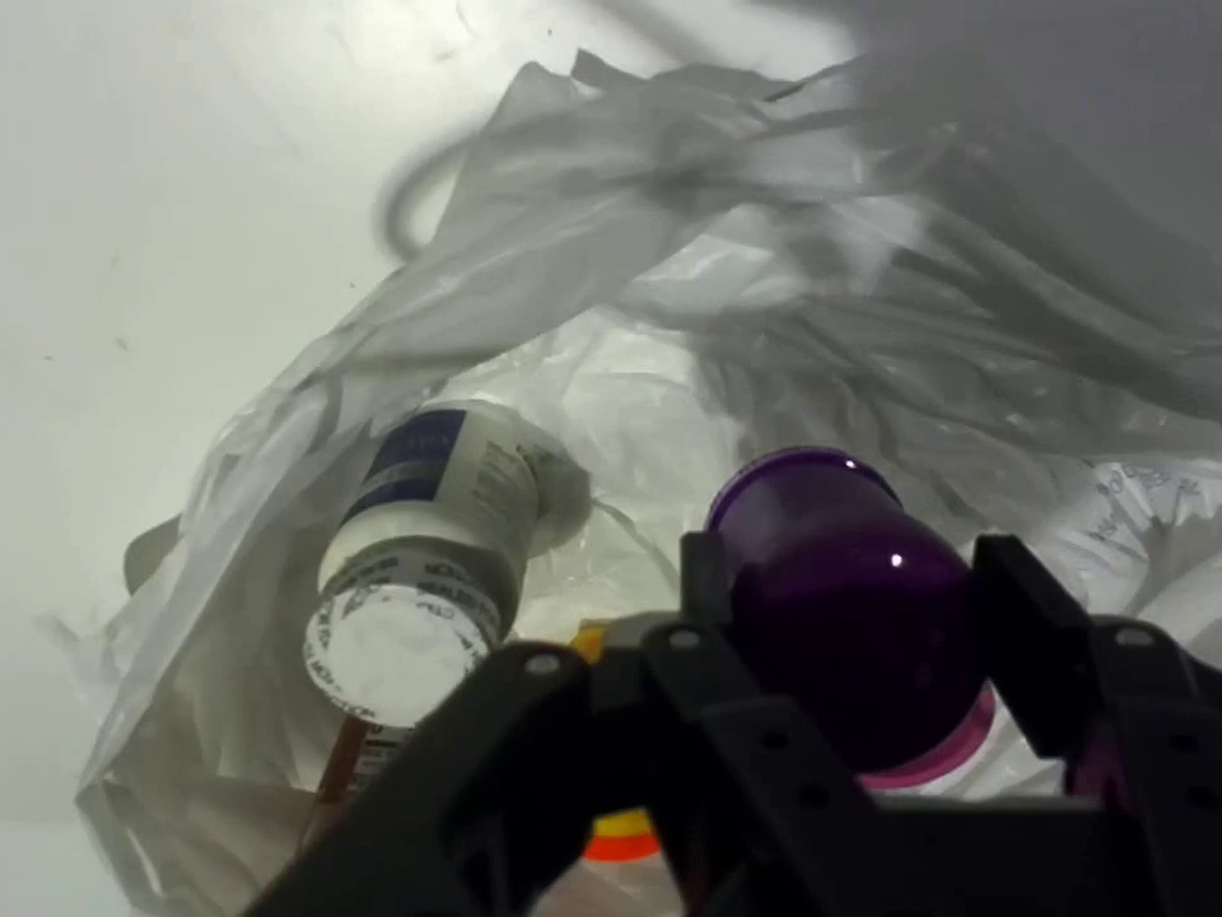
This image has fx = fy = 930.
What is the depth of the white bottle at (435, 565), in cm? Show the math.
True size ≈ 4.6 cm
Endpoints: (350, 507), (514, 619)
Apparent size = sqrt((514 - 350)^2 + (619 - 507)^2) = 199 px
Distance = focal length * true size / apparent size = 930 * 4.6 / 199 = 21.5 cm
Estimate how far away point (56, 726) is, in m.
0.324
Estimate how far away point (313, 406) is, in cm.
19.5
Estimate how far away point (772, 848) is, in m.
0.082
